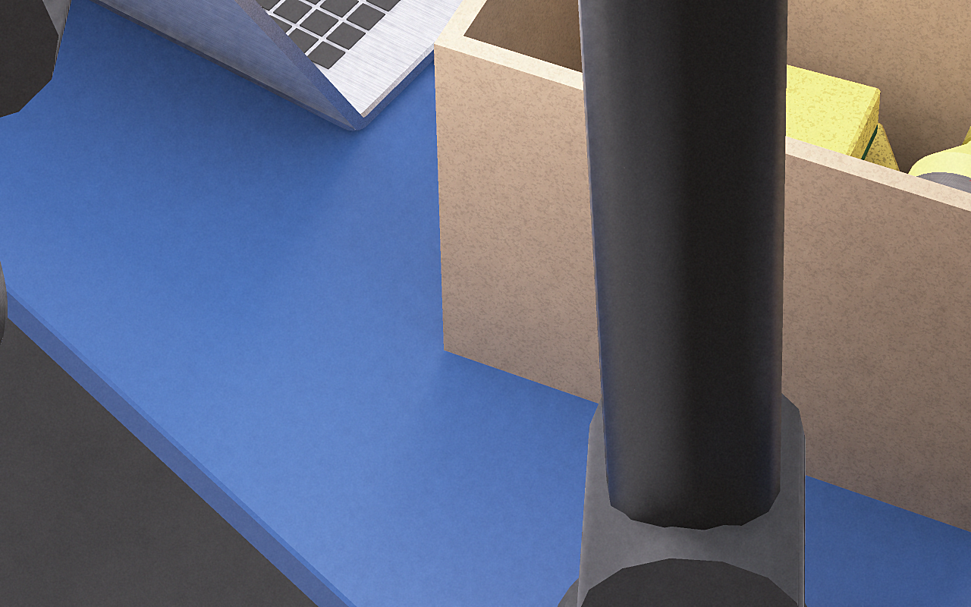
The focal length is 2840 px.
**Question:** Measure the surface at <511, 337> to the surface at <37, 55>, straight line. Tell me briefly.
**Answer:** 0.51 m or so.

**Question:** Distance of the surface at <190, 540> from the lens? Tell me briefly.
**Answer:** Looks like 2.50 m.

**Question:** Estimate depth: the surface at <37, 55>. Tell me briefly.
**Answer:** About 0.97 m from the camera.

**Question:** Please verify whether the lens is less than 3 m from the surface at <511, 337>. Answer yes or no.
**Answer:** Yes.

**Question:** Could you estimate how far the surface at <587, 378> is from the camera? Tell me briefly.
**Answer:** Estimated at 1.44 m.

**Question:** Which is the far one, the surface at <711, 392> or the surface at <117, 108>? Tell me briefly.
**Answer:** The surface at <117, 108>, by depth.

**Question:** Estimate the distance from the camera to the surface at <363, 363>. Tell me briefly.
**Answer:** Approximately 1.47 m.

